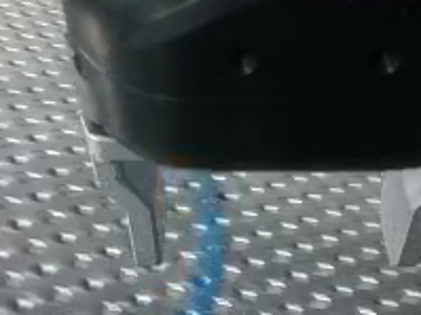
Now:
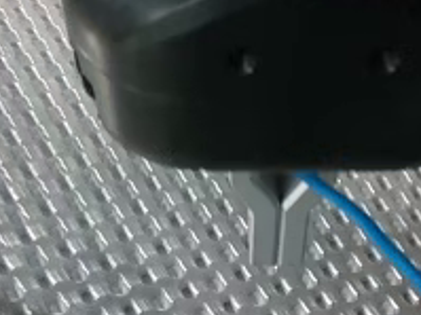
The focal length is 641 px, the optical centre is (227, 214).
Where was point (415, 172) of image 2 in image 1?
hidden
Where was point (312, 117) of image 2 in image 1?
on the gripper
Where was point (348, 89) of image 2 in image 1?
on the gripper
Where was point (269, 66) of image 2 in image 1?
on the gripper
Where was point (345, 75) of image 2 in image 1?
on the gripper
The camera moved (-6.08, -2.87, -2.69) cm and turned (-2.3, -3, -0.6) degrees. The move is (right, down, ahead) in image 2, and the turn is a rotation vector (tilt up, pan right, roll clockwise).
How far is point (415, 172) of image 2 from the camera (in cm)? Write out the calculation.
In image 1: hidden, so can't triangulate
Estimated depth ≈ 38.4 cm
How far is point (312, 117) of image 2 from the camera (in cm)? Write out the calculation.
In image 1: it moves with the camera, so can't triangulate
Estimated depth ≈ 8.6 cm
